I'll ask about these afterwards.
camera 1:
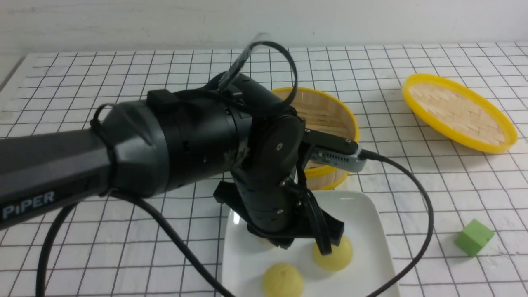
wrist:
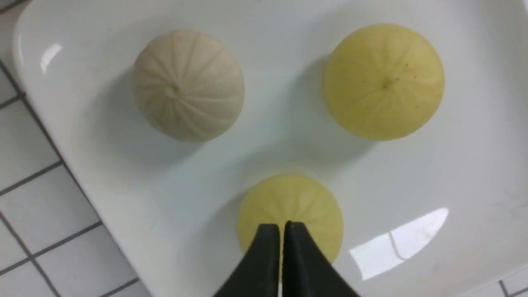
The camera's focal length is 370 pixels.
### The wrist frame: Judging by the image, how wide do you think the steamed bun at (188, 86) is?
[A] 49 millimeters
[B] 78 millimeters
[A]

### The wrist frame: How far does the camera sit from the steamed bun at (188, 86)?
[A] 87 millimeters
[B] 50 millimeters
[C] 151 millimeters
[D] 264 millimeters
[C]

